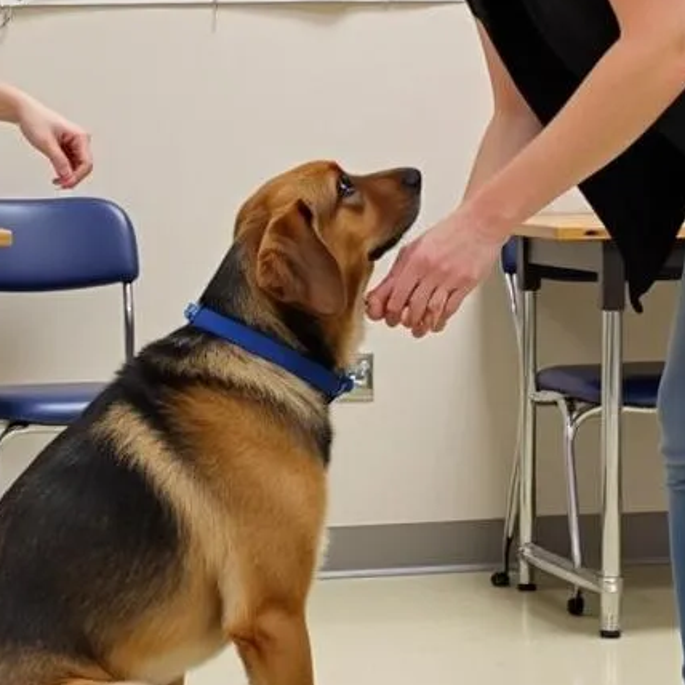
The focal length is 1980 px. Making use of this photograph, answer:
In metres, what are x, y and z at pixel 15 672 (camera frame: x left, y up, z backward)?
(0.38, -0.39, -2.34)

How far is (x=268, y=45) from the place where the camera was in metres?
4.75

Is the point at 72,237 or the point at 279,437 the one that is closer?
the point at 279,437

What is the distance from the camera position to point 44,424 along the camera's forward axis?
159 inches

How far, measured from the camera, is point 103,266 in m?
4.50

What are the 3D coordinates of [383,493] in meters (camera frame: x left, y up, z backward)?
(-0.10, -0.37, -4.87)

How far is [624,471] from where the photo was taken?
500 cm

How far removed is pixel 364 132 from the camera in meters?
4.79

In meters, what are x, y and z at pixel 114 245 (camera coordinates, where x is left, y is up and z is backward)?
(0.52, 0.22, -4.53)

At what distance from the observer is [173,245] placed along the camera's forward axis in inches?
187

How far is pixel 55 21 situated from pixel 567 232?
1362mm

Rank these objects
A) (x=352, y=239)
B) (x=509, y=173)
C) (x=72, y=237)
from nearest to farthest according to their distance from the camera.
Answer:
(x=509, y=173), (x=352, y=239), (x=72, y=237)

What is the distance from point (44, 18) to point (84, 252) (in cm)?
59

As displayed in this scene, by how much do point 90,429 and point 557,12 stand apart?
0.78 m

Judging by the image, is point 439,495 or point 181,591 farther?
point 439,495

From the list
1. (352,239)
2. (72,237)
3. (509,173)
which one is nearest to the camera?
(509,173)

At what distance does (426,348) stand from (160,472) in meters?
2.50

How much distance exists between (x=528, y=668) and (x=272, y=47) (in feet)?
5.55

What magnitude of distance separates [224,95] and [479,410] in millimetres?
1000

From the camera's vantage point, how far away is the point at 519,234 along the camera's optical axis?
448 centimetres

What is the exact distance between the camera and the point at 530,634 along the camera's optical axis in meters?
4.18

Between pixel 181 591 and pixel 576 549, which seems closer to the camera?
pixel 181 591

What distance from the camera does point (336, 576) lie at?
15.7 feet
